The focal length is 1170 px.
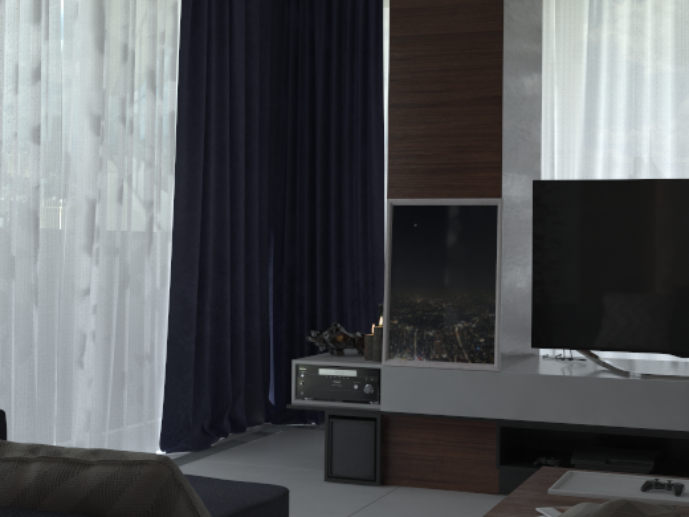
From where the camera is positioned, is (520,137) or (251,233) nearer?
(520,137)

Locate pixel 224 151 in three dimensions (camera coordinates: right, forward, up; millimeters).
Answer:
(-620, 6033, 552)

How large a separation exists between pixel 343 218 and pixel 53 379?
229cm

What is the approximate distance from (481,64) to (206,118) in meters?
1.68

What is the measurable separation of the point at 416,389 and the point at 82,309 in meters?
1.43

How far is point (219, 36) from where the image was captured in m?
6.01

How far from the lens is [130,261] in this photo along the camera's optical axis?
208 inches

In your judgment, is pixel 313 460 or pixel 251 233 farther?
pixel 251 233

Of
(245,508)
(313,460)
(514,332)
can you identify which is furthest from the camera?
(313,460)

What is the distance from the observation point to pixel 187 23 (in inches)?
224

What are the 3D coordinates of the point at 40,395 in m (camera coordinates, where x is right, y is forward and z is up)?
(-1.22, 4.71, -0.55)

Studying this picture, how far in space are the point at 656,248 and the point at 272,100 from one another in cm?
272

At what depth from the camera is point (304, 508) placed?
4.50m

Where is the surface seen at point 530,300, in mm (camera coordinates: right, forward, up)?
(846, 5328, -188)

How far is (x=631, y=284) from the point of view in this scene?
4.75 metres

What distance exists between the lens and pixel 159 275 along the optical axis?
18.1ft

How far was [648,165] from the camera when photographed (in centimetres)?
606

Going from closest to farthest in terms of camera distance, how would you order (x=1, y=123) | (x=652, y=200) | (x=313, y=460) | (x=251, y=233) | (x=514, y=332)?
1. (x=1, y=123)
2. (x=652, y=200)
3. (x=514, y=332)
4. (x=313, y=460)
5. (x=251, y=233)

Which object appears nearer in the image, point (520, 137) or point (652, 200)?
point (652, 200)

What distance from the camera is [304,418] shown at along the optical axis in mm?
6658

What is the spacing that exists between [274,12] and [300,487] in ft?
9.70

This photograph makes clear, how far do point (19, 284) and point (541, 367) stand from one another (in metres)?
2.15

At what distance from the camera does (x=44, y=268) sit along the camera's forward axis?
185 inches
